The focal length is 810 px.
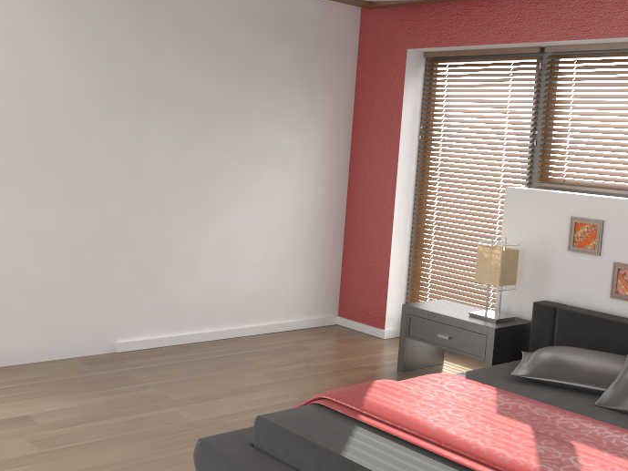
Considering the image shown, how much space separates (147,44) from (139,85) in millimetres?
256

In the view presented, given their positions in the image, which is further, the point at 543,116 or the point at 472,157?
the point at 472,157

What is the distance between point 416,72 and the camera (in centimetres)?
582

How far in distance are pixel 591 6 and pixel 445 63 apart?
1.29m

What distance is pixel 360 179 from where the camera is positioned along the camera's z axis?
6100 mm

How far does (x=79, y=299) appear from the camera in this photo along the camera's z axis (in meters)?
4.85

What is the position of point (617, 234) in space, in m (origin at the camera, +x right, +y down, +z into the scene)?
(1.67, -0.01, 4.49)

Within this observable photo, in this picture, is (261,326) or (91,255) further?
(261,326)

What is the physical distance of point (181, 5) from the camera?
5031 millimetres

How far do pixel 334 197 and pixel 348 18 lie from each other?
134cm

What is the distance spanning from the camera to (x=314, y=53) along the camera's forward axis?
19.1ft

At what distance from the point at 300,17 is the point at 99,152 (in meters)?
1.81

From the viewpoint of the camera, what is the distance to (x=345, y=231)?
623 cm

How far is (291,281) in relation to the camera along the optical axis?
595 cm

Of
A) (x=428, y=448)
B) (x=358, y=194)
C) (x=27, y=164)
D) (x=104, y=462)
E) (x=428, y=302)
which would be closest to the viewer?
(x=428, y=448)

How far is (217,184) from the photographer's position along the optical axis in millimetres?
5396

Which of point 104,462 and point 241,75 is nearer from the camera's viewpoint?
point 104,462

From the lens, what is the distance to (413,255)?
19.5 ft

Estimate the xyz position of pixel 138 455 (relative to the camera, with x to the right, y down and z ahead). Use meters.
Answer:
(-0.75, 0.94, 3.50)

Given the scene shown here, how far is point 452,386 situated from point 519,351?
1.23 m

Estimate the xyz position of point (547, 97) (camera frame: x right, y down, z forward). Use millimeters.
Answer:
(1473, -875, 5090)

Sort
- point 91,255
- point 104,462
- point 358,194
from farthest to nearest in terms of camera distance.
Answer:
point 358,194 > point 91,255 > point 104,462

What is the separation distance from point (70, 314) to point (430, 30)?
3037 millimetres
